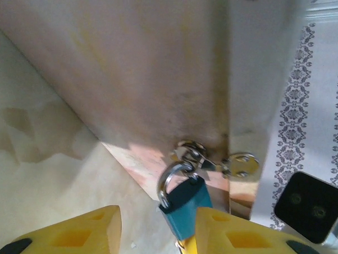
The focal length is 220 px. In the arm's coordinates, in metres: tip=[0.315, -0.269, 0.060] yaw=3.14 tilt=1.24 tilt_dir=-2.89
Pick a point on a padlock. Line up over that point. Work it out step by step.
Padlock: pixel (187, 205)
Where the gripper would land: (158, 217)
Error right in the picture ~ 0.005 m
Error up in the picture ~ 0.006 m
Picture right, in the arm's axes = (cos(yaw), sin(yaw)) = (cos(3.14), sin(3.14)) = (-1.000, 0.002)
Picture up, in the arm's axes = (-sin(yaw), cos(yaw)) = (-0.002, -1.000)
Move = error right * picture right + error up * picture up = 0.005 * (-1.000, 0.002) + 0.006 * (-0.002, -1.000) = (-0.005, -0.006) m
New position = tip + move = (0.315, -0.269) + (-0.005, -0.006) = (0.310, -0.275) m
Distance to move = sqrt((-0.005)**2 + (-0.006)**2) = 0.008 m
Lined up before the move (within 0.02 m)? 0.008 < 0.02, so yes
